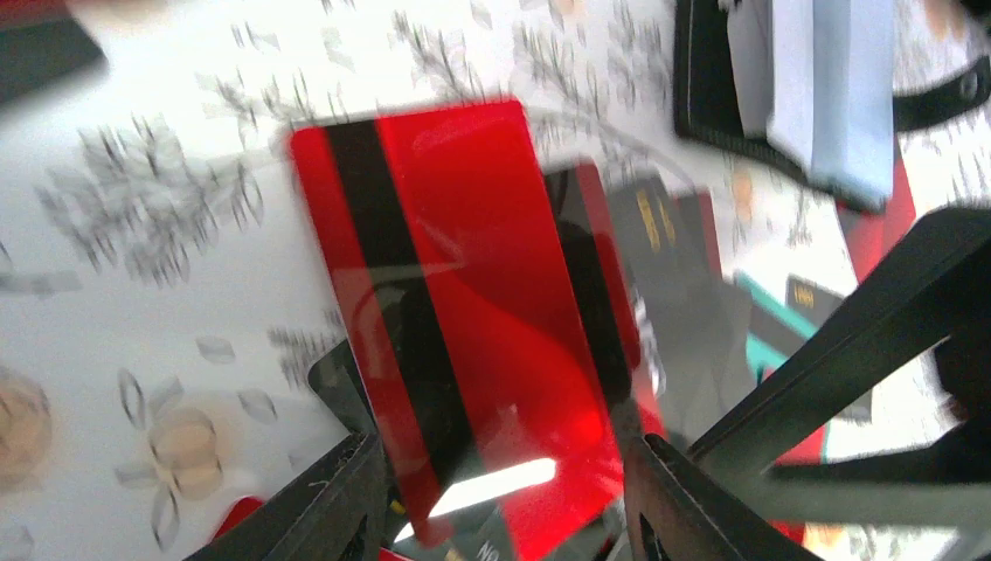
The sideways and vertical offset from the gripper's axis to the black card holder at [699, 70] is 6.0 cm to the right and 6.4 cm up.
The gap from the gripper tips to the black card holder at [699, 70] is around 13.1 cm.
